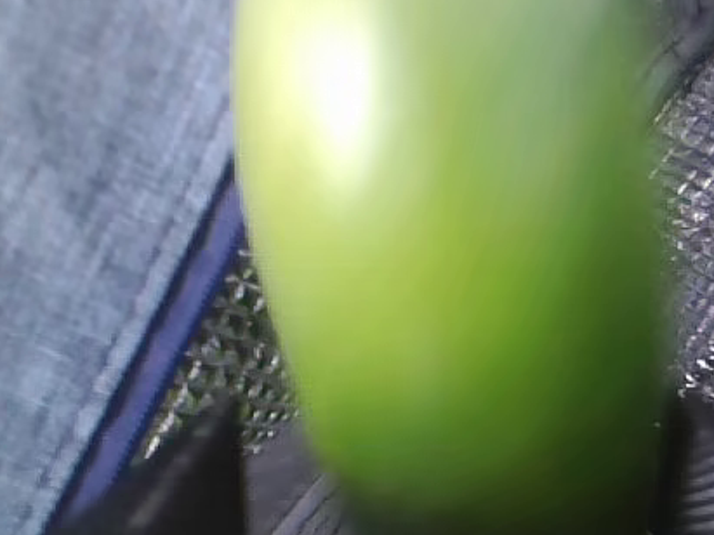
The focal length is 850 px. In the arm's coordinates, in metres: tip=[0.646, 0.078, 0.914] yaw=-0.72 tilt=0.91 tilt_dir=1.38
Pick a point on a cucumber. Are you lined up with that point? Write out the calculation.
Cucumber: at (454, 271)
Going straight down, the gripper lands at: (447, 453)
Gap right in the picture: about 0.025 m
Gap up in the picture: about 0.013 m
Picture right, in the arm's axes = (cos(yaw), sin(yaw)) = (cos(-0.72), sin(-0.72)) = (0.752, -0.659)
Picture up, in the arm's axes = (-sin(yaw), cos(yaw)) = (0.659, 0.752)
Move = gap right * picture right + gap up * picture up = 0.025 * (0.752, -0.659) + 0.013 * (0.659, 0.752) = (0.027, -0.007) m
New position = tip + move = (0.646, 0.078) + (0.027, -0.007) = (0.673, 0.071) m
Distance to move = sqrt(0.027^2 + (-0.007)^2) = 0.028 m
Lined up (within 0.02 m)? 0.028 >= 0.02, so no
